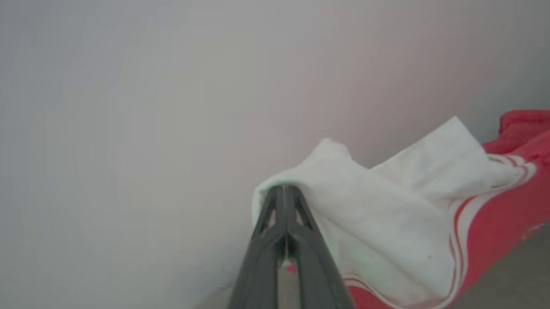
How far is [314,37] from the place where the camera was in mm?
294

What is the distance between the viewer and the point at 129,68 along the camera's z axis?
29.0 cm

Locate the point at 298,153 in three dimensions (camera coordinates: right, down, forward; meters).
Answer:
(0.033, -0.002, 0.352)

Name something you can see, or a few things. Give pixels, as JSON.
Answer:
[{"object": "white sleeve", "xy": [392, 223]}, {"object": "garment", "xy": [493, 218]}, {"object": "plain pale wall", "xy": [117, 82]}]

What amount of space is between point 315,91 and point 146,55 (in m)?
0.20

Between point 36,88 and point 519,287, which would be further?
point 36,88

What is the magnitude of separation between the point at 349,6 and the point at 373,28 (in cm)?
3.8

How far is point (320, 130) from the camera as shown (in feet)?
1.13

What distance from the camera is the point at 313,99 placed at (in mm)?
328

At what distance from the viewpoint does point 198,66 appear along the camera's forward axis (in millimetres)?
296

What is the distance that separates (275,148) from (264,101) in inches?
2.79

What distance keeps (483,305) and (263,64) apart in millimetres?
333

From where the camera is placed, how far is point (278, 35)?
0.951 ft

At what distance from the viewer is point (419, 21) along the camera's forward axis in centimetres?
27.3

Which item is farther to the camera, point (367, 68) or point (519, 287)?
point (367, 68)

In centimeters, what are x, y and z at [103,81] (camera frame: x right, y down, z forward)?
(-20.1, -8.5, 29.1)

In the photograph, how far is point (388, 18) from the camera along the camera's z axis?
11.02 inches
